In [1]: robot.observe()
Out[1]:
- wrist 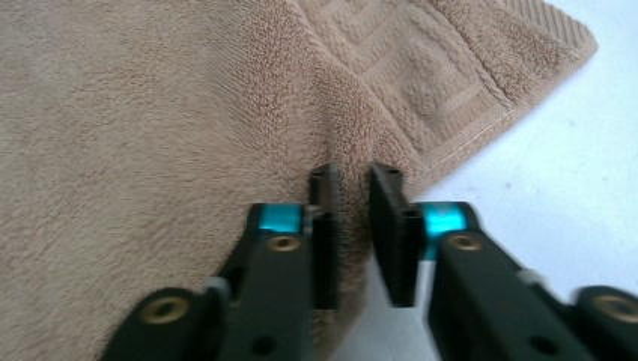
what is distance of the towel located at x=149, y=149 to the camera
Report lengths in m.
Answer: approx. 0.105 metres
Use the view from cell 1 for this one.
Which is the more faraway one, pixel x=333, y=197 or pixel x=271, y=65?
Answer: pixel x=271, y=65
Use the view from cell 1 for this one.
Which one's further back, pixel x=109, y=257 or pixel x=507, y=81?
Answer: pixel x=507, y=81
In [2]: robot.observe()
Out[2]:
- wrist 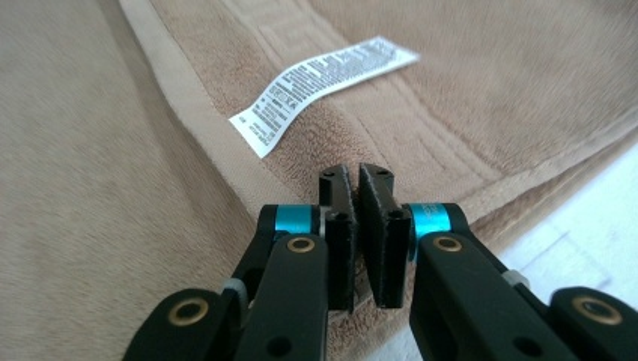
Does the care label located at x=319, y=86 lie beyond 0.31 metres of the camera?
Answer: no
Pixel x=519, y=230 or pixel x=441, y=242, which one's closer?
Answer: pixel x=441, y=242
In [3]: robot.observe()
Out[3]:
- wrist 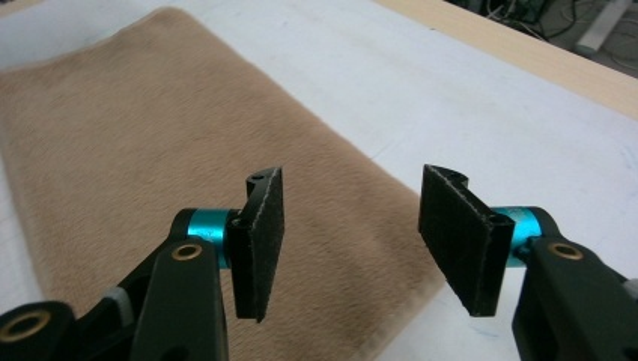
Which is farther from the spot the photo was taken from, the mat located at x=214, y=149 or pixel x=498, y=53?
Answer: pixel x=498, y=53
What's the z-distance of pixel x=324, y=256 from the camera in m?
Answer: approx. 0.180 metres
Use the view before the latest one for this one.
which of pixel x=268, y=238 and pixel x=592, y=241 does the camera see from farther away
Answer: pixel x=592, y=241
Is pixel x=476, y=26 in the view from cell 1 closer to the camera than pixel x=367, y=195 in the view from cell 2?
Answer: no
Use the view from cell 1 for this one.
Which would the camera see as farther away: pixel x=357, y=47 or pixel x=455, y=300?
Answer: pixel x=357, y=47
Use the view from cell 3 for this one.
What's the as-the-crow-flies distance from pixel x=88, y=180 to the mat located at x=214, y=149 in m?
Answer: approx. 0.098 metres
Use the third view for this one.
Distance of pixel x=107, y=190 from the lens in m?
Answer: approx. 0.228 metres
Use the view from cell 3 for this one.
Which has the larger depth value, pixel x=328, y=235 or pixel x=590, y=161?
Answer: pixel x=590, y=161
